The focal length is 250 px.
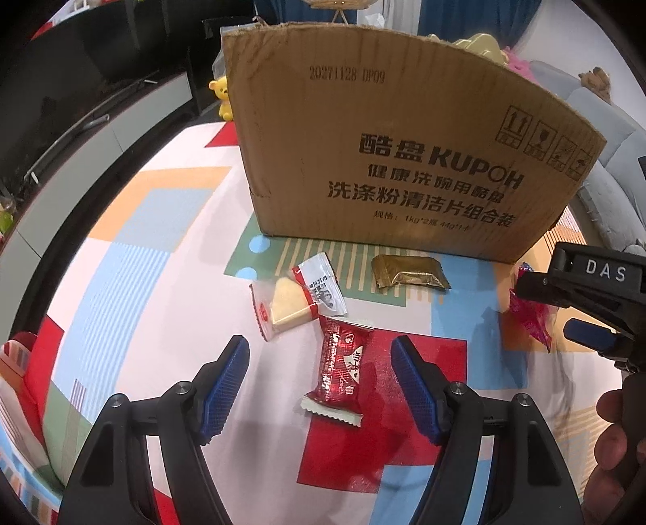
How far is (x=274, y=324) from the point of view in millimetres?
147

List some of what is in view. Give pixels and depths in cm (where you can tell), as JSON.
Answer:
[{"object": "white sachet", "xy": [323, 289], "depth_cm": 15.6}, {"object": "dark red snack packet", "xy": [338, 374], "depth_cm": 12.2}, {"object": "dark cabinet", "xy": [64, 145]}, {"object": "yellow plush toy", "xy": [222, 96]}, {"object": "cardboard box", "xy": [404, 141], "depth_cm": 10.6}, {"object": "pale yellow wedge", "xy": [288, 305], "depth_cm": 15.2}]

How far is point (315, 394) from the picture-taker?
0.403 feet

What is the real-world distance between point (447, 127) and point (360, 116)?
0.142 feet

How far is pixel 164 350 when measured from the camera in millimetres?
144

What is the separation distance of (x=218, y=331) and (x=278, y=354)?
0.044m

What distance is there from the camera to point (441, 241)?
0.558ft

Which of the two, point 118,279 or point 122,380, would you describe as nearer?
point 122,380

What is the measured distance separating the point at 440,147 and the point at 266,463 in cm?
19.6

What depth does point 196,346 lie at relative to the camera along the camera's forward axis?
0.481 feet

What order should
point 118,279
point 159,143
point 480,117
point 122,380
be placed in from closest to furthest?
point 480,117, point 122,380, point 118,279, point 159,143

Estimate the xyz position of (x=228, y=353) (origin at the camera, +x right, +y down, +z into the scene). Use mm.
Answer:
(-39, 34, 97)

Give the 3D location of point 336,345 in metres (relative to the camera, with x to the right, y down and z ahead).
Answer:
(0.009, 0.038, 0.130)

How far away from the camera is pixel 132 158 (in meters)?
0.945

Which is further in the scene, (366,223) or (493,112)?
(366,223)

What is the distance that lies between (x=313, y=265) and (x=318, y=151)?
0.240 feet

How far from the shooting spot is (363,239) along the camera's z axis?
181 millimetres

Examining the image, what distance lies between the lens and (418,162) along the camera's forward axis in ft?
0.381
